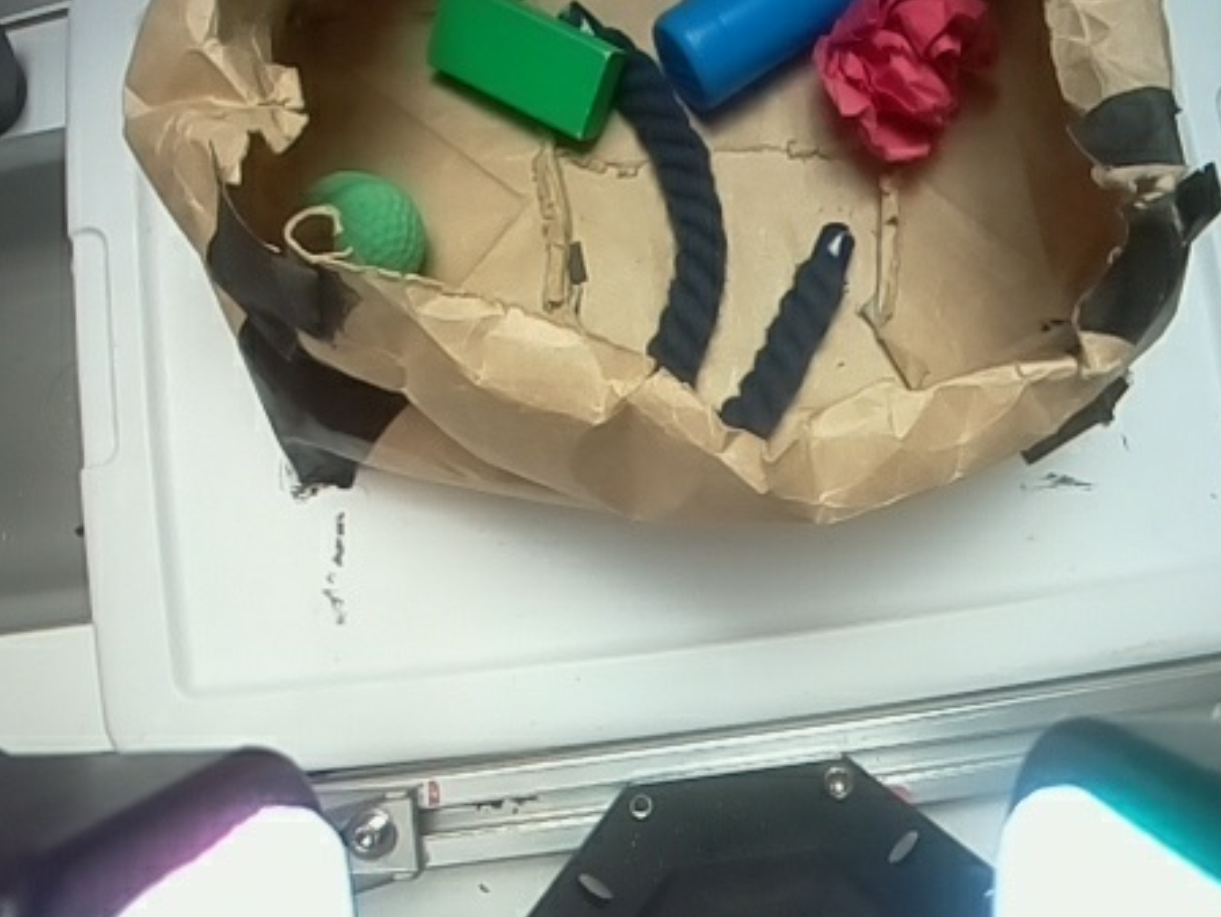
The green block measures 0.031 m across.
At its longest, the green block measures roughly 0.065 m.
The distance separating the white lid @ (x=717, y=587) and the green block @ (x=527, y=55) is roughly 0.186 m.
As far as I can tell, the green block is 0.289 m from the camera.
